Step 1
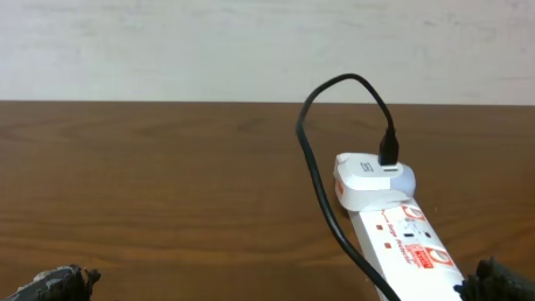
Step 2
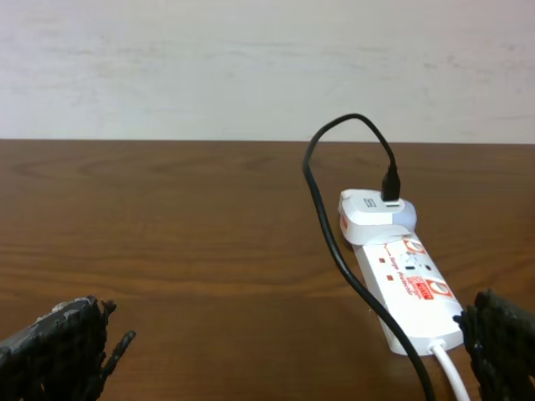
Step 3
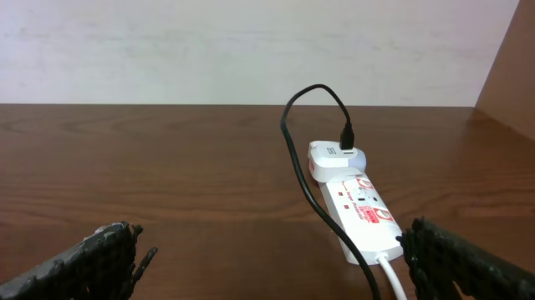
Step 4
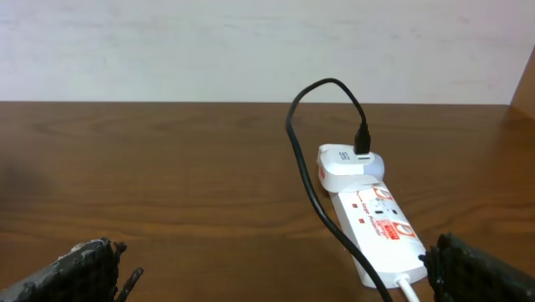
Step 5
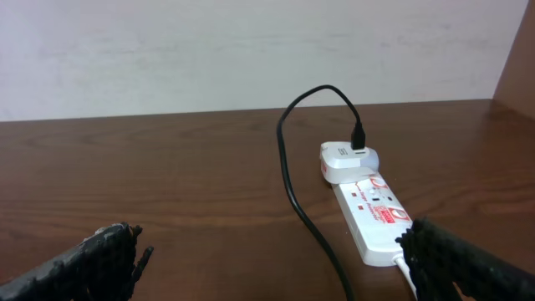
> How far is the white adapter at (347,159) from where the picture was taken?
approximately 33.1 centimeters
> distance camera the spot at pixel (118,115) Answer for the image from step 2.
approximately 59.1 centimeters
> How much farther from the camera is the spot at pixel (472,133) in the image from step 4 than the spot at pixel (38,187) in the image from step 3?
17.1 centimeters
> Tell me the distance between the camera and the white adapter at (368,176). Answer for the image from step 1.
approximately 35.1 centimeters
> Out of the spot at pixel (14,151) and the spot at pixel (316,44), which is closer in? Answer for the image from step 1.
the spot at pixel (14,151)
